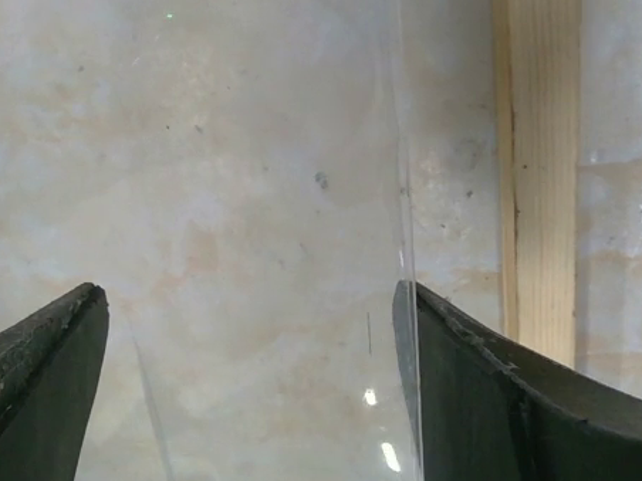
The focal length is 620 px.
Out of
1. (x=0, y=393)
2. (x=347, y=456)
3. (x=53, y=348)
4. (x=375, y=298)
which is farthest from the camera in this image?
(x=347, y=456)

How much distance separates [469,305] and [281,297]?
0.07 meters

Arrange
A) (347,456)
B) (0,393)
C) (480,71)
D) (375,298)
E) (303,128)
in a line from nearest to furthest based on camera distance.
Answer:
1. (0,393)
2. (480,71)
3. (303,128)
4. (375,298)
5. (347,456)

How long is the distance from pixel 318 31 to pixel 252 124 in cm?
3.7

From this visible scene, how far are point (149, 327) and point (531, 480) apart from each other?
0.20 metres

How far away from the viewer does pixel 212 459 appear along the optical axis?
28.0 centimetres

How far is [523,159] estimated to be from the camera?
0.569ft

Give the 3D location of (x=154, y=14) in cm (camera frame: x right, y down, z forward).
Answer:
(-5.3, -7.1, 18.6)

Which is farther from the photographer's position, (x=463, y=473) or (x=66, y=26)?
(x=66, y=26)

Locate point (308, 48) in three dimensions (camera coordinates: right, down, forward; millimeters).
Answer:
(-4, -56, 177)

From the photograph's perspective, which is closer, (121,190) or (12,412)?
(12,412)

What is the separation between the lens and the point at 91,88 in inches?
8.11

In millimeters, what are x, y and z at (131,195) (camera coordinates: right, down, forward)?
(-71, -17, 223)

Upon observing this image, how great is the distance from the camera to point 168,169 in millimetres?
212

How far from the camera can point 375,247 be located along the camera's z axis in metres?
0.20

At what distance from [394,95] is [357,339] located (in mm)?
89

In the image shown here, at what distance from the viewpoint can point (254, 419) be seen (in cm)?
25.8

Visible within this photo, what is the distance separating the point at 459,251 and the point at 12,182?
177 millimetres

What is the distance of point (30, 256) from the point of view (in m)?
0.26

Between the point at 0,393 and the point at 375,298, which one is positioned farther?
the point at 375,298

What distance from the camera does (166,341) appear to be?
9.98 inches

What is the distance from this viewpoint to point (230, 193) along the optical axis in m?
0.21

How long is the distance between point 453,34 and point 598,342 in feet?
0.33
